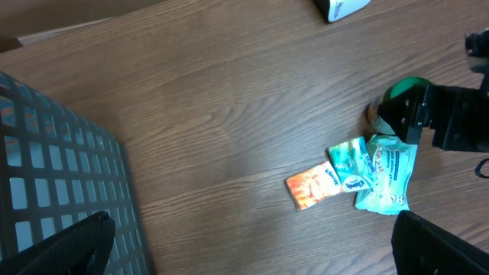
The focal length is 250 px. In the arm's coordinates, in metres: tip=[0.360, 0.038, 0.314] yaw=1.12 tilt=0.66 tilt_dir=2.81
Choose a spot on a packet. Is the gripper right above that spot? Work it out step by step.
Packet: pixel (348, 153)
Spot straight below the gripper: (261, 197)
Offset right in the image ≈ 0.133 m
Offset up in the image ≈ 0.067 m
Image right, in the arm's axes = (cos(yaw), sin(yaw)) = (cos(1.12), sin(1.12)) = (0.436, 0.900)
Image up, in the arm's axes = (-sin(yaw), cos(yaw)) = (-0.900, 0.436)
Move = offset right · image right + offset up · image up = 0.133 · (0.436, 0.900) + 0.067 · (-0.900, 0.436) = (-0.002, 0.149) m
Goal = tip + move = (0.360, 0.038) + (-0.002, 0.149) = (0.358, 0.187) m
Length of the move = √((-0.002)² + 0.149²) = 0.149 m
Lined up (within 0.02 m)? 0.149 ≥ 0.02, so no
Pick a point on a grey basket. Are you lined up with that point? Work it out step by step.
Grey basket: pixel (65, 175)
Spot straight below the gripper: (261, 197)
Offset right in the image ≈ -0.198 m
Offset up in the image ≈ 0.024 m
Image right, in the arm's axes = (cos(yaw), sin(yaw)) = (cos(1.12), sin(1.12)) = (0.436, 0.900)
Image up, in the arm's axes = (-sin(yaw), cos(yaw)) = (-0.900, 0.436)
Move = offset right · image right + offset up · image up = -0.198 · (0.436, 0.900) + 0.024 · (-0.900, 0.436) = (-0.108, -0.168) m
Goal = tip + move = (0.360, 0.038) + (-0.108, -0.168) = (0.252, -0.130) m
Length of the move = √((-0.108)² + (-0.168)²) = 0.200 m
Lined up (within 0.02 m)? 0.200 ≥ 0.02, so no
